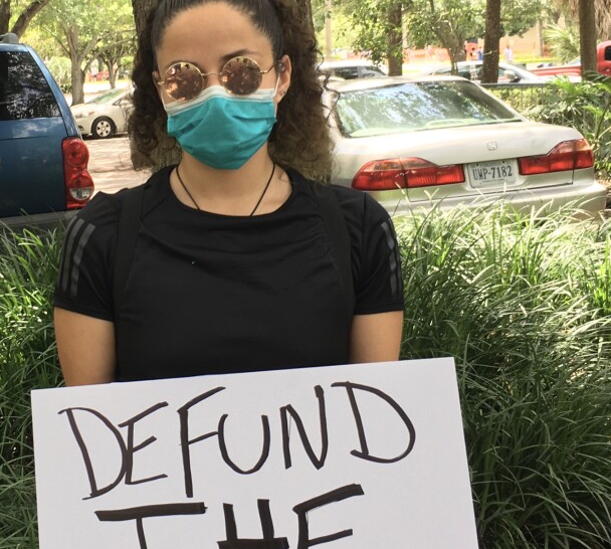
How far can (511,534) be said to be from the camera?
10.1 ft

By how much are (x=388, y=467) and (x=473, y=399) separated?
2077mm

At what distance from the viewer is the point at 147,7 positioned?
4.21 metres

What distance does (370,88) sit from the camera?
24.5 feet

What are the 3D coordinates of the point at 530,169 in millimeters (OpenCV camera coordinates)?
(1455, -678, 6462)

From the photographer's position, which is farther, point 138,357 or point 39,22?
point 39,22

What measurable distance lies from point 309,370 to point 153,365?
29 centimetres

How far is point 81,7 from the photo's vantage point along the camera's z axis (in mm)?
36943

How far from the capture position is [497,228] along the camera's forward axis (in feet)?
16.3

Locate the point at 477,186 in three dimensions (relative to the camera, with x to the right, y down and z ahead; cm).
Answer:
(108, -55, 624)

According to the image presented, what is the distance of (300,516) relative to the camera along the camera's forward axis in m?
1.50

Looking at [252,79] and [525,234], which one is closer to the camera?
[252,79]

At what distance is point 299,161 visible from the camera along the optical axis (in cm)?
200

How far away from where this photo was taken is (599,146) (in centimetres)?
1010

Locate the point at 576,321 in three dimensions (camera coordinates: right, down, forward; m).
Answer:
(1.23, 0.21, 4.51)

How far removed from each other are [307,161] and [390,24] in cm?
1651

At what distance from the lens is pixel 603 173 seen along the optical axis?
1032 centimetres

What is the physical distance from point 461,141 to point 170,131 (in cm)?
464

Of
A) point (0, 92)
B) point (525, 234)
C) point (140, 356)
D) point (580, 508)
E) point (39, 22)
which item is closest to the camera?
point (140, 356)

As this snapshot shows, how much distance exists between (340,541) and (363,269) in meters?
0.49

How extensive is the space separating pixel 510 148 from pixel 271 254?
16.1 ft

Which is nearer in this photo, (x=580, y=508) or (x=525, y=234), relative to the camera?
(x=580, y=508)

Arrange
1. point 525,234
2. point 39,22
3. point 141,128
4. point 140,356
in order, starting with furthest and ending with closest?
1. point 39,22
2. point 525,234
3. point 141,128
4. point 140,356
